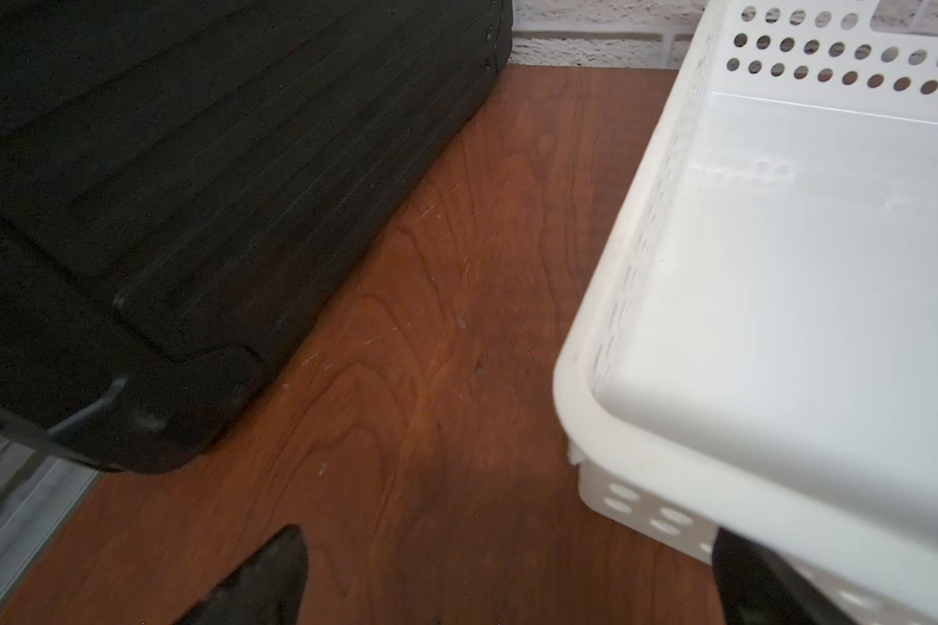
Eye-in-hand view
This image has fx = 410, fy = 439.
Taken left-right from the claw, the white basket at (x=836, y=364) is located 0.143 m right.
